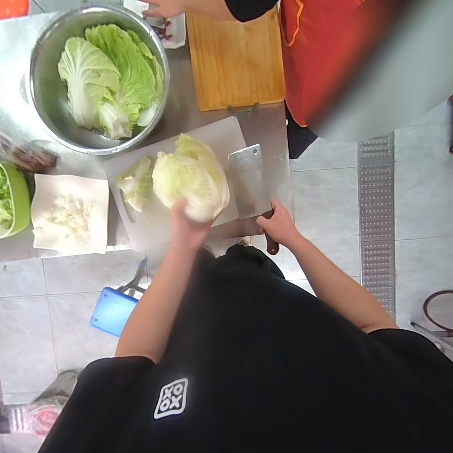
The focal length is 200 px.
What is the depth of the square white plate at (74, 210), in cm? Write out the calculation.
Opposite edges: (69, 175), (69, 255)
Physical span: about 26.6 cm
Apparent span = 255 - 175 = 80 px
Distance from the camera = focal length * physical span / apparent span = 200 * 26.6 / 80 = 66.5 cm
